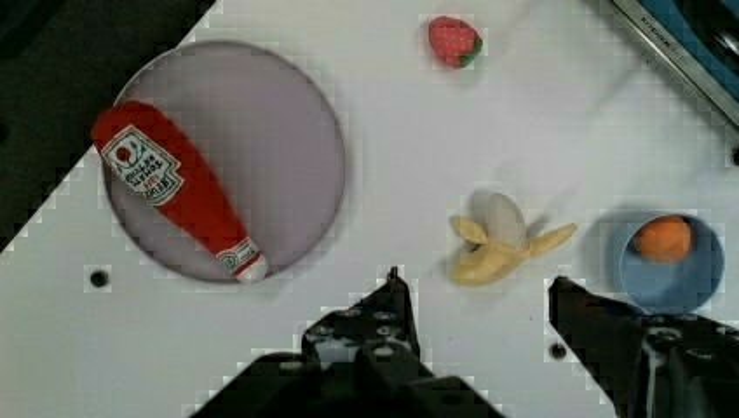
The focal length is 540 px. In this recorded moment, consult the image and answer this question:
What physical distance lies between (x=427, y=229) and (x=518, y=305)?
4.98 inches

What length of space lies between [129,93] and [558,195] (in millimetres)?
462

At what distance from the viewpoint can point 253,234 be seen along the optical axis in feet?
1.839

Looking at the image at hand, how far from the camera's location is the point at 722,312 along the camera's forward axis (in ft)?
1.914

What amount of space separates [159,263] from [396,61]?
32.5 centimetres

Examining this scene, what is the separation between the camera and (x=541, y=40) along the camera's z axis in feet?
1.904

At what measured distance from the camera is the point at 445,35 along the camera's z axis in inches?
21.74

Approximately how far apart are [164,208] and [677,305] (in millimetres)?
533

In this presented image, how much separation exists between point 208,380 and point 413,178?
301mm

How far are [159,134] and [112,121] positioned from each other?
41mm

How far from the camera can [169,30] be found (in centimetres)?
131.2

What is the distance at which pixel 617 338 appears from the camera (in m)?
0.137

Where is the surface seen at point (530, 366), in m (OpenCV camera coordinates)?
(0.162, 0.173, 0.571)

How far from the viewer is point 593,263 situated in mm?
574

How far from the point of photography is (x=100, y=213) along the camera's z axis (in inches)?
22.08

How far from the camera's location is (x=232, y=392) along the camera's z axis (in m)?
0.095

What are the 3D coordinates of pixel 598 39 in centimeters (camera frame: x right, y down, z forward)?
(23.8, -17.7, 58.2)

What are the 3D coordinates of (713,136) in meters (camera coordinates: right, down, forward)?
(0.364, -0.072, 0.584)
